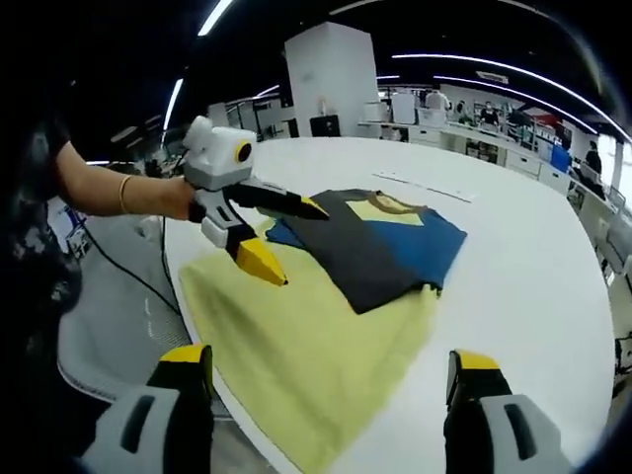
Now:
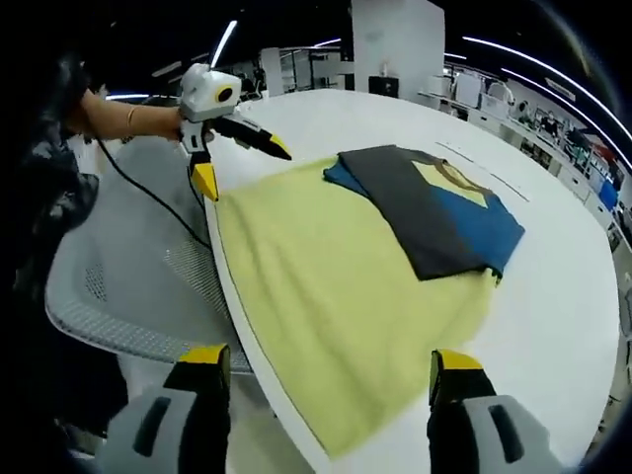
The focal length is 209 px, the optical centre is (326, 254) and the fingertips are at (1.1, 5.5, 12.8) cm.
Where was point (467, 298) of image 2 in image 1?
[407, 319]
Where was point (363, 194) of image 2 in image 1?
[301, 246]
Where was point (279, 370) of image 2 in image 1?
[250, 409]
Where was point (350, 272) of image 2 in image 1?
[294, 320]
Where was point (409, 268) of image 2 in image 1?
[347, 305]
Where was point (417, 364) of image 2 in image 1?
[367, 388]
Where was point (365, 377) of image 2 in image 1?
[321, 405]
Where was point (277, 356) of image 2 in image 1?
[247, 399]
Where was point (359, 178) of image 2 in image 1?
[297, 232]
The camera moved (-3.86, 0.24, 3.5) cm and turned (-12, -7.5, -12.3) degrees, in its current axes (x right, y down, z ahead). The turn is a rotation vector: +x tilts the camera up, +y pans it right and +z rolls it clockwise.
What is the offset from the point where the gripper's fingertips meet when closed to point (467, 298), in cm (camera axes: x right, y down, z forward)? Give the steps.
Match in image 1: (407, 319)
Lens distortion: too large to triangulate
Depth ≈ 17.4 cm
Right of the camera ≈ 14.3 cm
Down from the camera ≈ 4.5 cm
Offset = (right, down, depth) - fingertips = (14.3, 4.5, 17.4) - (1.1, 5.5, 12.8) = (13.2, -1.0, 4.6) cm
If I closed now, would that point be between the fingertips? no
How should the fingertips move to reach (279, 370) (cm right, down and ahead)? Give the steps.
Match in image 1: (250, 409)
Lens distortion: too large to triangulate
Depth ≈ 14.7 cm
Right of the camera ≈ -3.7 cm
Down from the camera ≈ 9.4 cm
Offset = (right, down, depth) - fingertips = (-3.7, 9.4, 14.7) - (1.1, 5.5, 12.8) = (-4.8, 3.9, 1.9) cm
If I closed now, would that point be between the fingertips? no
